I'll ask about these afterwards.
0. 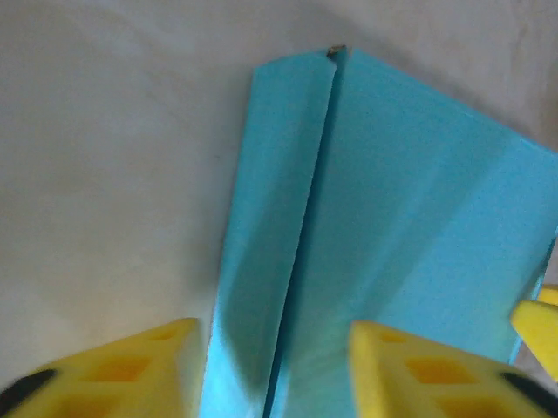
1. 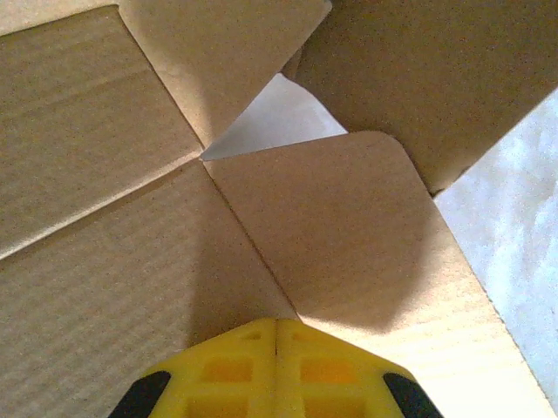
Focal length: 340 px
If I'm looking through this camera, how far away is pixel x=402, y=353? About 8.6 cm
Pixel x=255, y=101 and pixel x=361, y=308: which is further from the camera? Pixel x=255, y=101
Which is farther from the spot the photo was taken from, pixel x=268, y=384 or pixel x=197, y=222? Pixel x=197, y=222
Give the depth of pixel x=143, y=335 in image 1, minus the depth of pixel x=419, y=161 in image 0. -2.1 cm
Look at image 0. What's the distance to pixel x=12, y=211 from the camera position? About 6.8 cm
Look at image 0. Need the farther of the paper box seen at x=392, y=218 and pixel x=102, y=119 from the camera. The paper box seen at x=392, y=218
